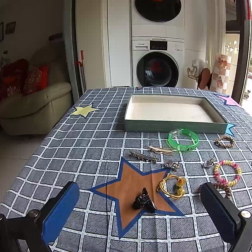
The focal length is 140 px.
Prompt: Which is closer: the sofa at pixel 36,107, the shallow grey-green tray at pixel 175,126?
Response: shallow grey-green tray

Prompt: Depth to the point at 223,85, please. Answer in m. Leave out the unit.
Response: 1.08

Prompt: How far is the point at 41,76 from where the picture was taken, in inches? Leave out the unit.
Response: 57

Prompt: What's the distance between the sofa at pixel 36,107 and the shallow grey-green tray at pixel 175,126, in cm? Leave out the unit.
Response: 119

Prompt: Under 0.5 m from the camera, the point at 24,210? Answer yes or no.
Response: yes

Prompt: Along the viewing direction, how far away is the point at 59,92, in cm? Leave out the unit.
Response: 124

